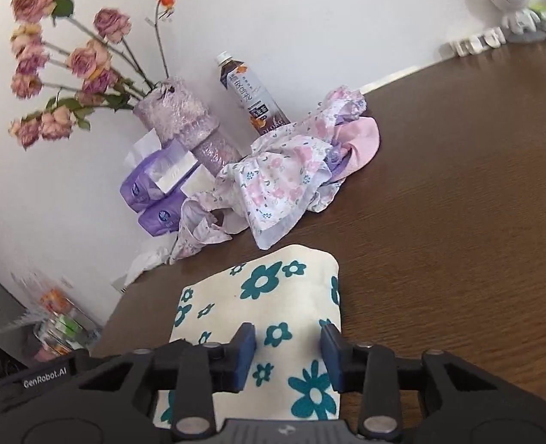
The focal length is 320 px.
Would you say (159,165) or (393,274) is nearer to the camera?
(393,274)

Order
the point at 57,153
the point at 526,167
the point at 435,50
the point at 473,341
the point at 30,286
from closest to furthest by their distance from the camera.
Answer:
1. the point at 473,341
2. the point at 526,167
3. the point at 435,50
4. the point at 57,153
5. the point at 30,286

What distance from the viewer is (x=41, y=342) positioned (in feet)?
4.963

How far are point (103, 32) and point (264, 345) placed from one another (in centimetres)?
56.9

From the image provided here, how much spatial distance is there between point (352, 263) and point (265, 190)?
5.68 inches

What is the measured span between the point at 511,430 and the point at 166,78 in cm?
68.2

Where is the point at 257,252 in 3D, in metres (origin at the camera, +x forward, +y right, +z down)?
(0.351, -0.017, 0.033)

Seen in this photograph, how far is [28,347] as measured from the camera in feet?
5.580

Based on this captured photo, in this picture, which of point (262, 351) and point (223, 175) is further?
point (223, 175)

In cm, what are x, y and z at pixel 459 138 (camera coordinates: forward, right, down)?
(27.8, 18.7, -8.9)

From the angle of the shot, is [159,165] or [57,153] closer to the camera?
[159,165]

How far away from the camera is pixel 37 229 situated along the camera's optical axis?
119.2 cm

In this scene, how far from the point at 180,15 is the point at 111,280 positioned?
113.4cm

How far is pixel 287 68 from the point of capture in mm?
578

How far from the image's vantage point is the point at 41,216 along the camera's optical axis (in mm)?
1118

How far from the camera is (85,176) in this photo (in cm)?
90.7

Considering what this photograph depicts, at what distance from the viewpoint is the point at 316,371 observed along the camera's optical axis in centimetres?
13.3

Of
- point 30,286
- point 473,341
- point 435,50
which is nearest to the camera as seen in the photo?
point 473,341

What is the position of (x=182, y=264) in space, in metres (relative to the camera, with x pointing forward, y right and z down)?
(0.464, -0.136, 0.062)

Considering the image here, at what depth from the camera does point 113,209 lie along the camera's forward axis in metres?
0.976

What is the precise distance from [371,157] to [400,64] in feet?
1.017

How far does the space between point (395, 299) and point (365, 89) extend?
488 mm

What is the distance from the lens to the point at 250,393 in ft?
0.433
